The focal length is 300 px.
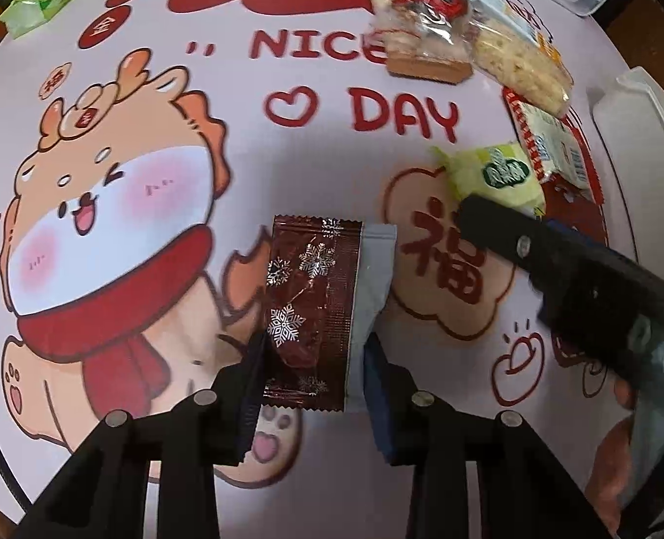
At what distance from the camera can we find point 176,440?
0.055 m

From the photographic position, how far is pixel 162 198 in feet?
0.413

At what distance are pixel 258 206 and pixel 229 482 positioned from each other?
0.437 ft

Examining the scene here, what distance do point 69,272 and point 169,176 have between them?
76mm

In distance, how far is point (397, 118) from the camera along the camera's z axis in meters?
0.147

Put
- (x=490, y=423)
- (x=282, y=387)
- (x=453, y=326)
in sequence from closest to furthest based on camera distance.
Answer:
1. (x=490, y=423)
2. (x=282, y=387)
3. (x=453, y=326)

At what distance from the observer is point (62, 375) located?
10.6cm

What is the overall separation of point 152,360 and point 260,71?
6.40 inches

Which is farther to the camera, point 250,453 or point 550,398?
point 550,398

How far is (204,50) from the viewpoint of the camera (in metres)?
0.140

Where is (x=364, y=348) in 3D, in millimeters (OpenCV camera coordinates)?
(12, 29, 107)

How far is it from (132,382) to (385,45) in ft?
0.772

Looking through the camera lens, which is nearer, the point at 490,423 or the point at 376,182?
the point at 490,423

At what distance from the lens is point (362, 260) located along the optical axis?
10.9cm

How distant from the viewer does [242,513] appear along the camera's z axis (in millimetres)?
110

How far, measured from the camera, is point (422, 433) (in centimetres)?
6.7

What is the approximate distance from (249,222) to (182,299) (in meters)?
0.046

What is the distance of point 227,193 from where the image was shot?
130 millimetres

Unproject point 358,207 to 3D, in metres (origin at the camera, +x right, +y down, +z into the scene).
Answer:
(0.012, -0.028, 0.137)

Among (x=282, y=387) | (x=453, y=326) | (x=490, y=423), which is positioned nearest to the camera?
(x=490, y=423)

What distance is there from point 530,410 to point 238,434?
0.163 metres

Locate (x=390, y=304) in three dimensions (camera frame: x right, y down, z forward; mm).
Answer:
(26, 16, 133)
